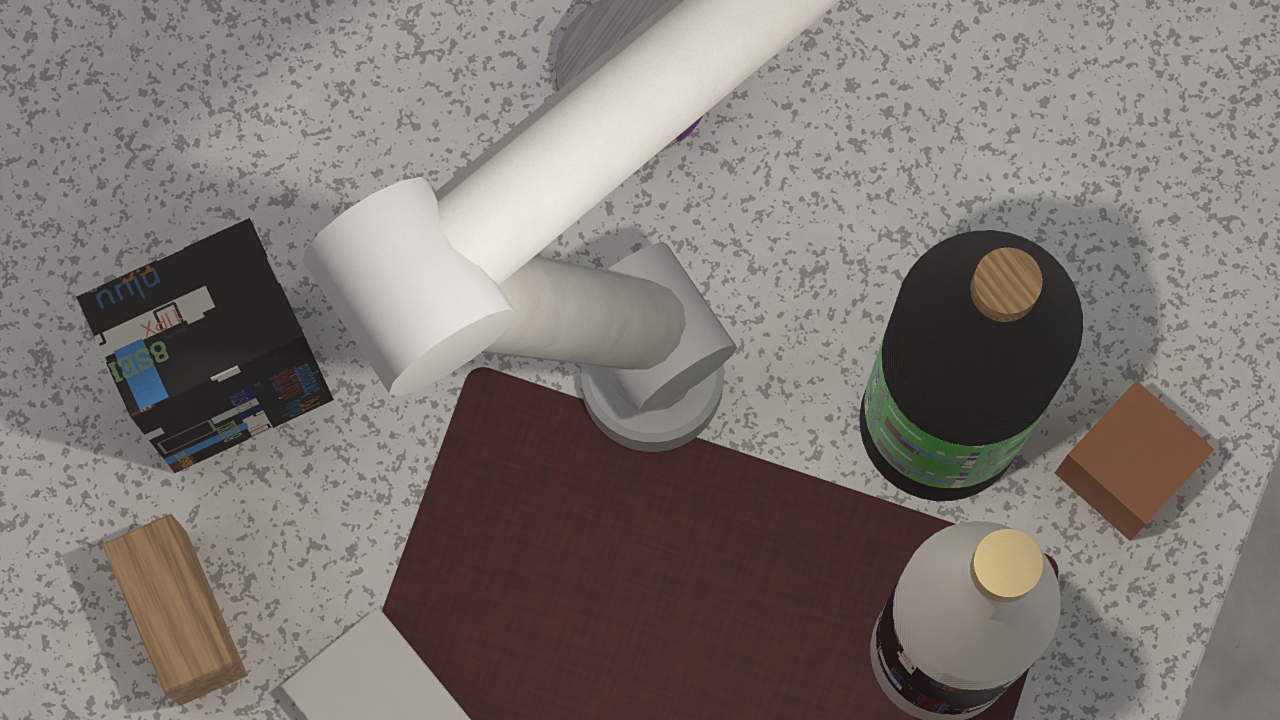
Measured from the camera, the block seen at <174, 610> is 1.6 metres away.
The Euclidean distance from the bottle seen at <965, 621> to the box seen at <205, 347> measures 0.4 metres.
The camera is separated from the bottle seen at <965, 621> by 1.4 metres.
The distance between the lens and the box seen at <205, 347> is 1.5 metres.
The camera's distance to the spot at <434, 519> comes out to 1.7 metres.
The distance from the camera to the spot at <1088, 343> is 1.7 metres.
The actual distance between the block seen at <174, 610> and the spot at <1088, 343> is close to 0.5 metres.
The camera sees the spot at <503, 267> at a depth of 1.2 metres.
